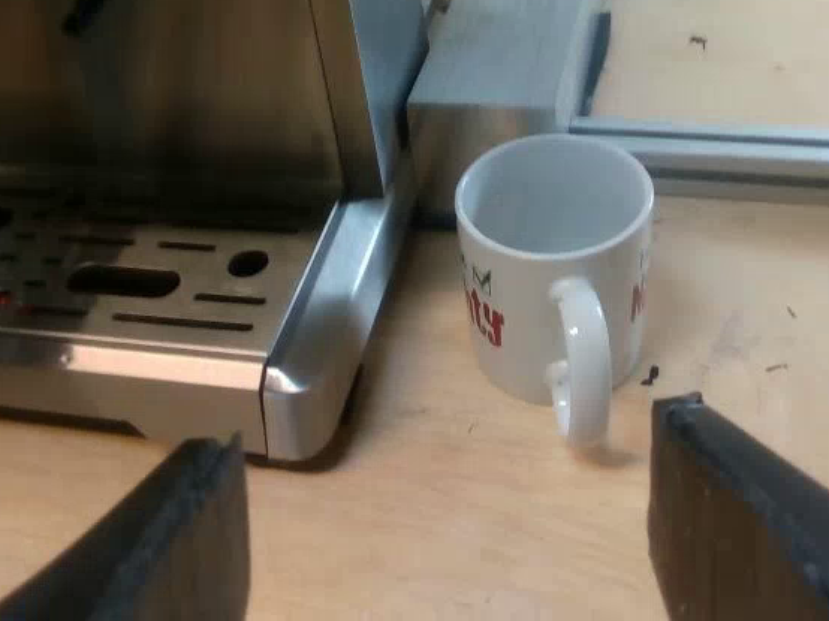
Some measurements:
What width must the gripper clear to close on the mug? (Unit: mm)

76

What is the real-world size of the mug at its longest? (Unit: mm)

118

